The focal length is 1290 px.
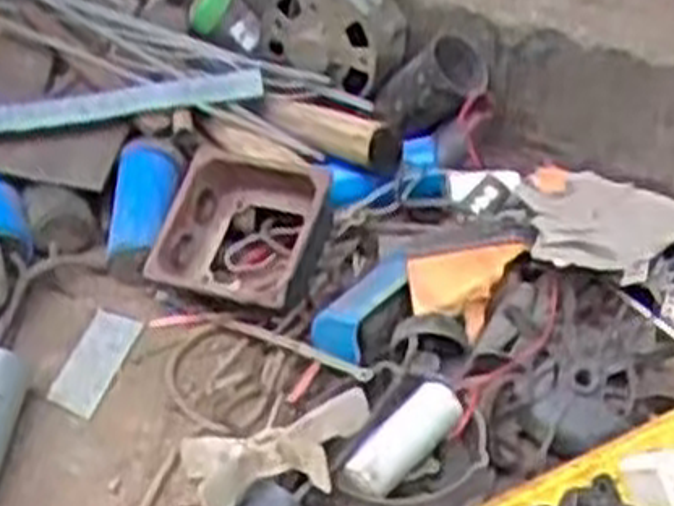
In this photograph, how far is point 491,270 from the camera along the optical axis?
3.148 feet

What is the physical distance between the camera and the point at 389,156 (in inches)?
43.16

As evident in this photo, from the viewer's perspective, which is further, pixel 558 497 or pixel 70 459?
pixel 70 459

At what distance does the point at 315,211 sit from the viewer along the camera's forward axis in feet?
3.452

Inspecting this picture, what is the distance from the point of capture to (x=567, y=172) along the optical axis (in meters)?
1.130

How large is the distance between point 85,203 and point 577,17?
1.478 ft

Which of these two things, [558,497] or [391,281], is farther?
[391,281]

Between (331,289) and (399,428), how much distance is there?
21.6 centimetres

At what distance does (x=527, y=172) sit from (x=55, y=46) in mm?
466

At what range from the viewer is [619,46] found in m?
1.084

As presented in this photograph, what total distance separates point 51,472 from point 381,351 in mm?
254

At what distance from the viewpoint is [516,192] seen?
3.596 ft

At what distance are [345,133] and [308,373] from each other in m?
0.250

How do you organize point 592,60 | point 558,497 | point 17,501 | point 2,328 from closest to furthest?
point 558,497
point 17,501
point 2,328
point 592,60

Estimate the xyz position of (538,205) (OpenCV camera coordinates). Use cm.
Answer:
(16.7, -4.0, 106.3)

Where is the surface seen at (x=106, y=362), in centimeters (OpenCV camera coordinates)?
(-17.8, 8.4, 99.4)

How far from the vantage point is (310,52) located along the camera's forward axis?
1.247m

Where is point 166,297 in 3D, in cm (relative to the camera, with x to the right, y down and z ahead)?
(-13.7, 3.6, 103.5)

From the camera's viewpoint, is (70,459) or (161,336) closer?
(70,459)

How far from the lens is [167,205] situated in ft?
3.609

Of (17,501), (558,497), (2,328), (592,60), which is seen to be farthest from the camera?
(592,60)

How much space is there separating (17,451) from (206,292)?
188 millimetres

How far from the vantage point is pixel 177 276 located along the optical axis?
103.4cm
